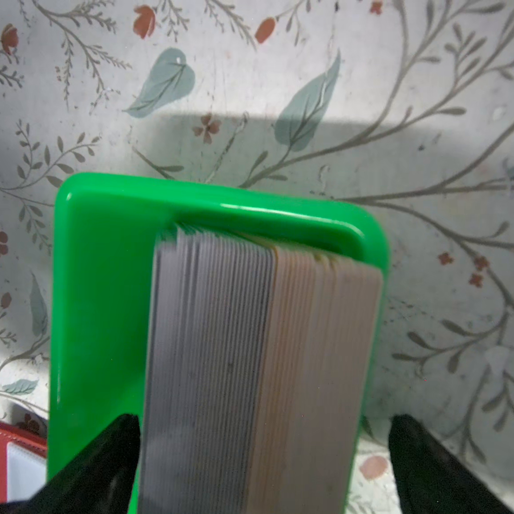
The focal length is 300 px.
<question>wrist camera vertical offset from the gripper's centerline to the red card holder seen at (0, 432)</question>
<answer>5.8 cm down</answer>
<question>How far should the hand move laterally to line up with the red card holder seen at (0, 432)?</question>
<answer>13.8 cm to the left</answer>
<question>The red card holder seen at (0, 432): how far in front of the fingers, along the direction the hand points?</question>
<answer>4.1 cm</answer>
